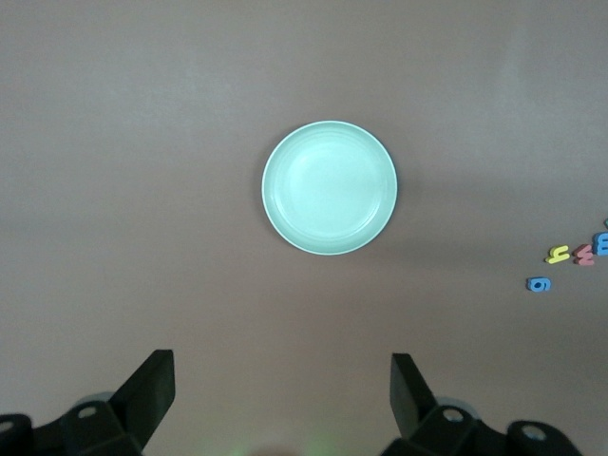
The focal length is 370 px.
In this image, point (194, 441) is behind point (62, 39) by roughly 16.8 cm.
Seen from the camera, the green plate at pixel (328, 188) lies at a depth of 56.5 cm.
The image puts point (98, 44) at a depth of 51.7 cm.
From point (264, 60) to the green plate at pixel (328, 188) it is 20.6 cm.
